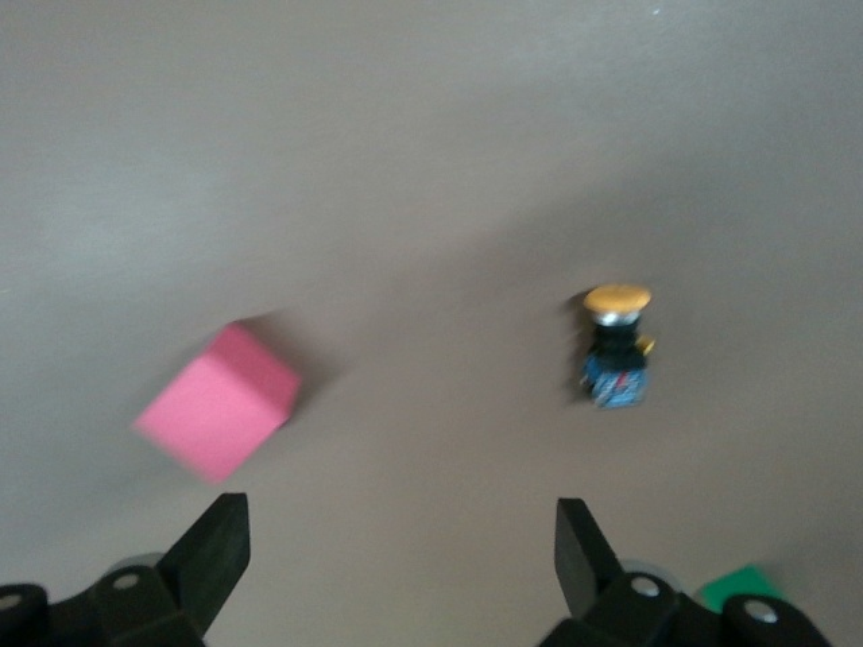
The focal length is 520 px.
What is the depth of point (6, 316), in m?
0.32
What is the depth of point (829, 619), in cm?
47.9
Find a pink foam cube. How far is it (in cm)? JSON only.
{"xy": [219, 419], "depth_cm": 29.4}
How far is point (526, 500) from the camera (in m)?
0.40
